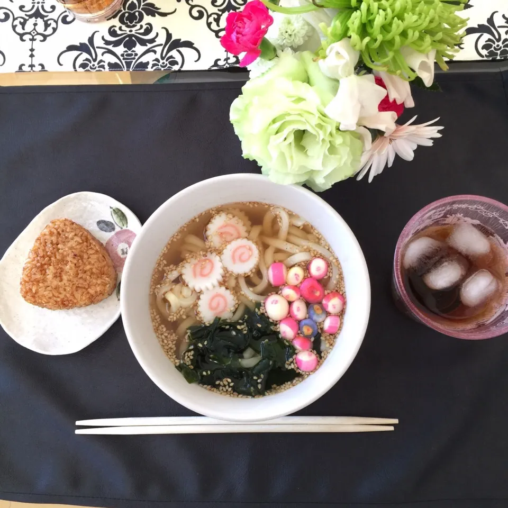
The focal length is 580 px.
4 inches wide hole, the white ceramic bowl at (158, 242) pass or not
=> no
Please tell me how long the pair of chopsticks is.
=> 8.7 inches
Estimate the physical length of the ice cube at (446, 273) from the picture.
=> 1.2 inches
